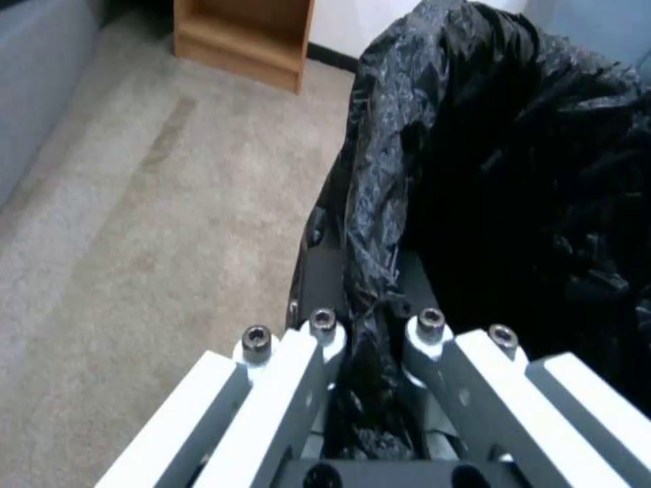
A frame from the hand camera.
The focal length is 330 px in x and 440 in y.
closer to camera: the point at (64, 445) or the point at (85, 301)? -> The point at (64, 445)
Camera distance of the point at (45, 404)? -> 36.4 cm
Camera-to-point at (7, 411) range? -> 35.1 cm
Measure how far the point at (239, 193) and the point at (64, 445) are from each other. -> 43.0 cm
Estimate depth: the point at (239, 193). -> 69.1 cm
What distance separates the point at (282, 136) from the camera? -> 89.0 cm
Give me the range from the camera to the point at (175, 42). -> 99.5 cm
